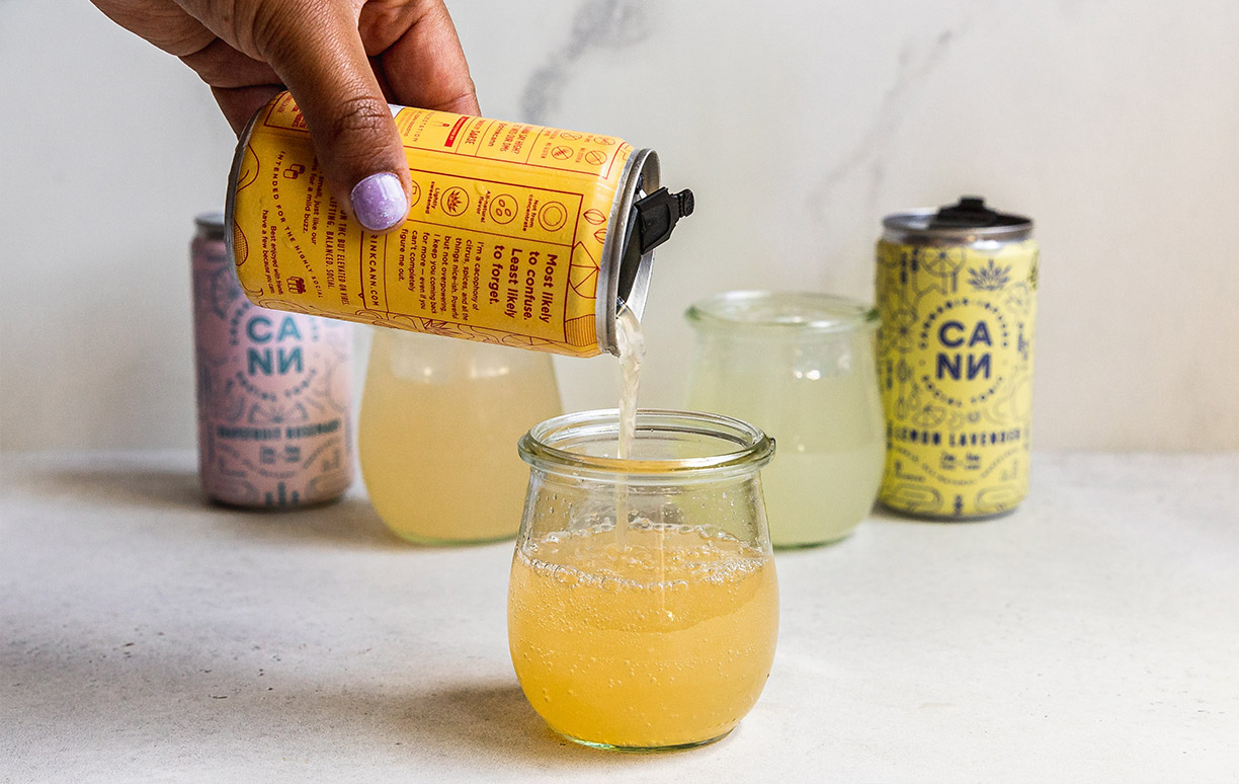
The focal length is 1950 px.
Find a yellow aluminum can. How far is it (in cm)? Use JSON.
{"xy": [460, 231], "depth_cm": 50.5}
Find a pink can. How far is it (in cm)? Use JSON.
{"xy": [265, 391], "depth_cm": 72.7}
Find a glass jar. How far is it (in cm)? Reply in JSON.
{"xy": [645, 578], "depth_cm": 51.1}
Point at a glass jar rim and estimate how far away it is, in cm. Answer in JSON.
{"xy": [651, 423], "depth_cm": 56.5}
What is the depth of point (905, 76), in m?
0.776
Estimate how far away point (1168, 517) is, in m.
0.738
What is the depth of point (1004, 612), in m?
0.636
